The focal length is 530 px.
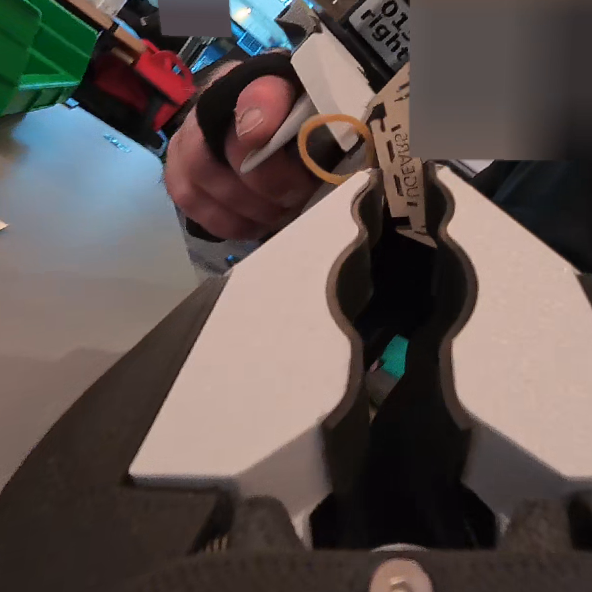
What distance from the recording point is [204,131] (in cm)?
22.7

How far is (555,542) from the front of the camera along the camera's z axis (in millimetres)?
56

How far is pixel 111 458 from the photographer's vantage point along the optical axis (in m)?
0.074

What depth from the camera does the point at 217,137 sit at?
22.6cm

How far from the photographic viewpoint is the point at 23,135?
0.490 metres

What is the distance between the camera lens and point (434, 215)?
119 millimetres

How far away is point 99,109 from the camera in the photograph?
2.199 meters

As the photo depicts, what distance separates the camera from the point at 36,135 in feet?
1.688
